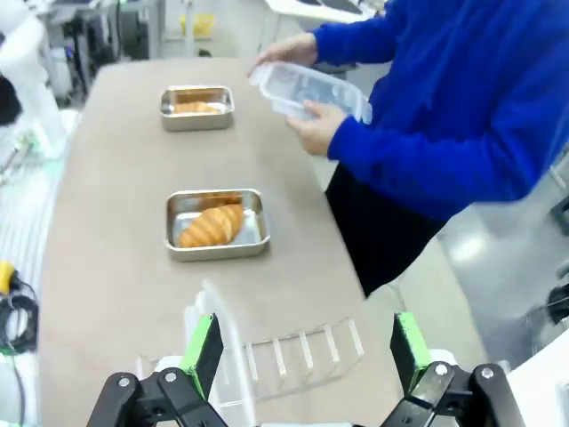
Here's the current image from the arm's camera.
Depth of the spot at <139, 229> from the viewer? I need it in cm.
Looks like 57.6 centimeters.
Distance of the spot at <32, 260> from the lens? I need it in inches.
Looks like 24.6 inches.
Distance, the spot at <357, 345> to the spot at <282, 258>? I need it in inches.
Looks like 8.3 inches.
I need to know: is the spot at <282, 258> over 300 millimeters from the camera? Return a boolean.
True
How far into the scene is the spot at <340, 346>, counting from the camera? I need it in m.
It's about 0.510 meters away.
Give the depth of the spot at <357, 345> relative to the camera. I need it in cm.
It's 49.9 centimeters away.
